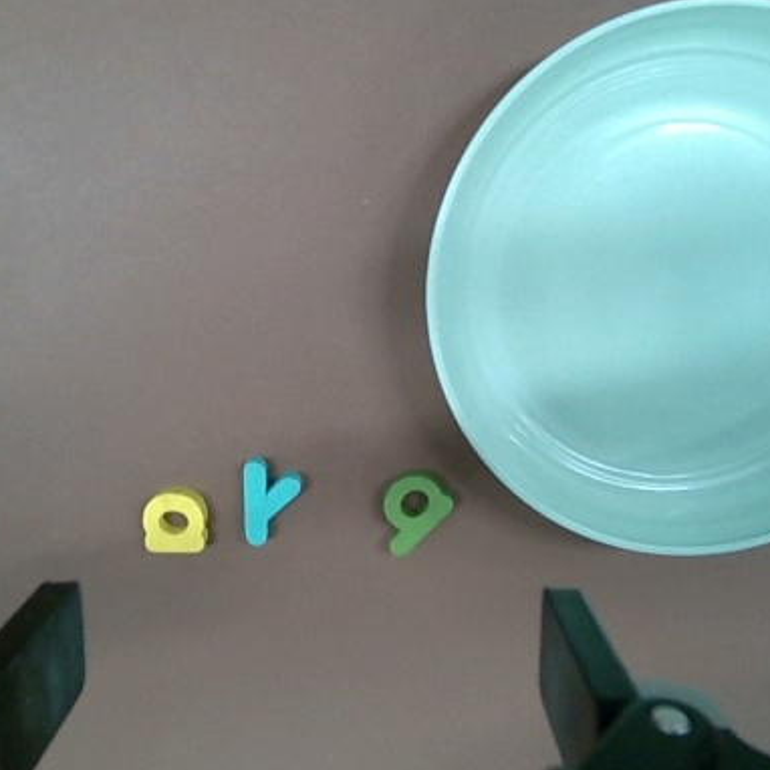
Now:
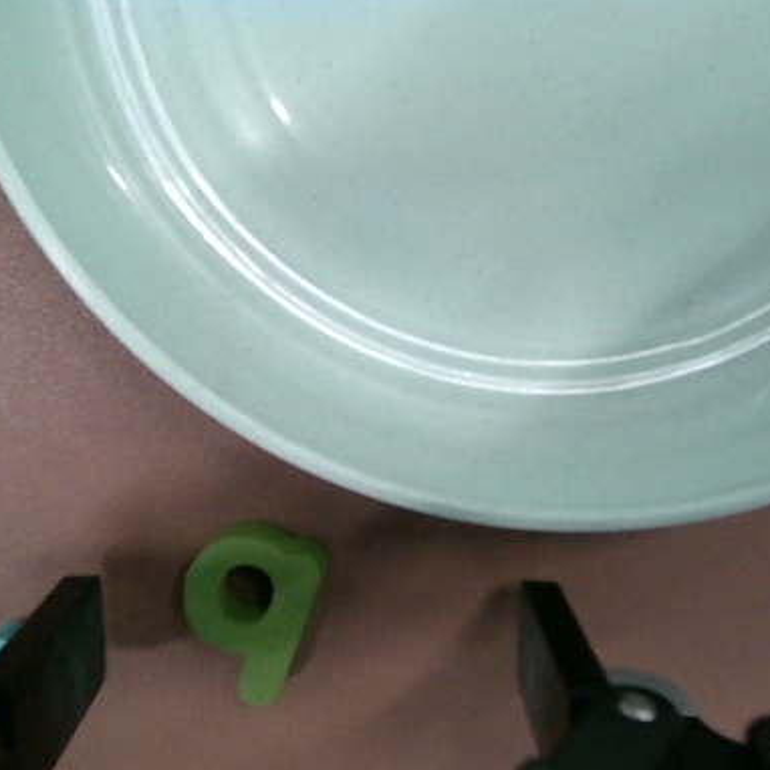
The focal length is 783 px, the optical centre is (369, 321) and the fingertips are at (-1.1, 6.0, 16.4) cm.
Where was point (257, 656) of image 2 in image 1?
[405, 533]
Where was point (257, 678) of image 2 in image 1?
[400, 543]
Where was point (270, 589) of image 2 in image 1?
[425, 506]
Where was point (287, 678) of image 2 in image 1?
[413, 548]
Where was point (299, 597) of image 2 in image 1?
[436, 515]
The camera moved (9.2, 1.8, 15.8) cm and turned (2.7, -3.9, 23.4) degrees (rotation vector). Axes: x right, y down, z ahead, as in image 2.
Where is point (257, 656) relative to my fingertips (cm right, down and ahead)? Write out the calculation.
Same point in image 1: (405, 533)
Lens distortion: small
Corrected for the turn = (405, 533) rotated by (-2.7, 3.9, -23.4) degrees = (549, 531)
Parallax in x = 549 − 257 = 292 px
Pixels from centre = 549 − 369 = 180 px
Depth = (focal length × move right − pixels from centre × move ahead) / parallax = (783 × 9.2 − 180 × 15.8) / 292 = (7203.6 − 2844) / 292 = 4359.6 / 292 = 14.9 cm
Right of the camera = (x − centre x) × depth / focal length = (257 − 369) × 14.9 / 783 = -2.1 cm
Down from the camera = (y − centre y) × depth / focal length = (656 − 321) × 14.9 / 783 = 6.4 cm
Offset = (right, down, depth) − fingertips = (-2.1, 6.4, 14.9) − (-1.1, 6.0, 16.4) = (-1.0, 0.4, -1.5) cm
If I closed now, would that point be between the fingertips? yes
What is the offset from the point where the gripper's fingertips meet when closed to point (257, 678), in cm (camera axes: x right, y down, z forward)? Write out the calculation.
Same point in image 1: (400, 543)
Lens distortion: small
Corrected for the turn = (400, 543) rotated by (-2.7, 3.9, -23.4) degrees = (548, 542)
Parallax in x = 548 − 257 = 291 px
Pixels from centre = 548 − 369 = 179 px
Depth = (focal length × move right − pixels from centre × move ahead) / parallax = (783 × 9.2 − 179 × 15.8) / 291 = (7203.6 − 2828.2) / 291 = 4375.4 / 291 = 15.0 cm
Right of the camera = (x − centre x) × depth / focal length = (257 − 369) × 15.0 / 783 = -2.1 cm
Down from the camera = (y − centre y) × depth / focal length = (678 − 321) × 15.0 / 783 = 6.8 cm
Offset = (right, down, depth) − fingertips = (-2.1, 6.8, 15.0) − (-1.1, 6.0, 16.4) = (-1.0, 0.8, -1.4) cm
If I closed now, would that point be between the fingertips? yes
